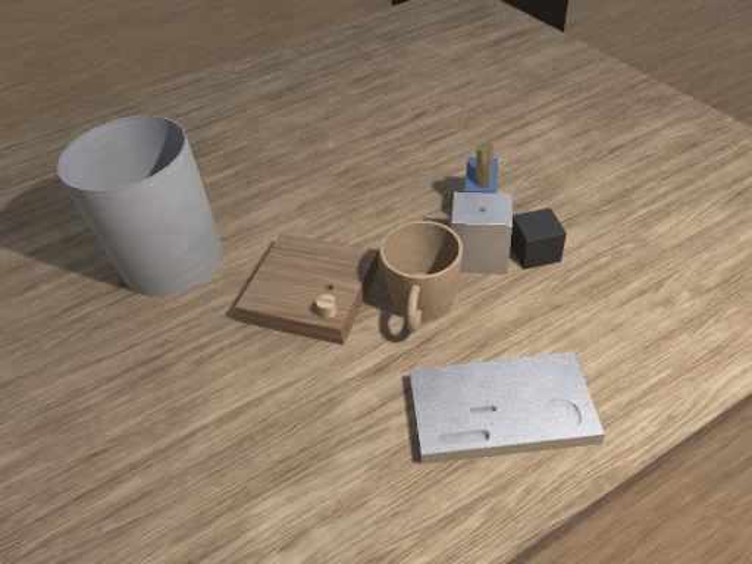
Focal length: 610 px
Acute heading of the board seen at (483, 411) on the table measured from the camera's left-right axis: 5°
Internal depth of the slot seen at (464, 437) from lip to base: 8mm
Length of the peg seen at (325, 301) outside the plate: 17mm
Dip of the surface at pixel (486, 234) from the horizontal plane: 90°
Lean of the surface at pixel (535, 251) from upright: 0°
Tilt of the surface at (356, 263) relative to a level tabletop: 0°
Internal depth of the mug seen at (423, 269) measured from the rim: 73mm
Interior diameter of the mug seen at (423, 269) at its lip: 80mm
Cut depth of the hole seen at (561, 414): 4mm
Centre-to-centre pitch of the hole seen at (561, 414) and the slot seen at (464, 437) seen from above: 95mm
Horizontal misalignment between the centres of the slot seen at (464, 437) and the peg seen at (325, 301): 204mm
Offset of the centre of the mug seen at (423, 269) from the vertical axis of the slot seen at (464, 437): 192mm
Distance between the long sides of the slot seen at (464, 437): 13mm
